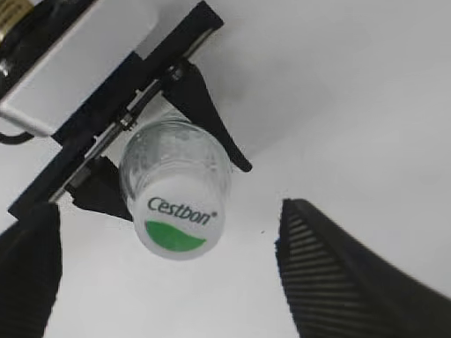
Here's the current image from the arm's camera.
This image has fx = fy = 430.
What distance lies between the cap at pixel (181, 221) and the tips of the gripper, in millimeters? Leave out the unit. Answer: 23
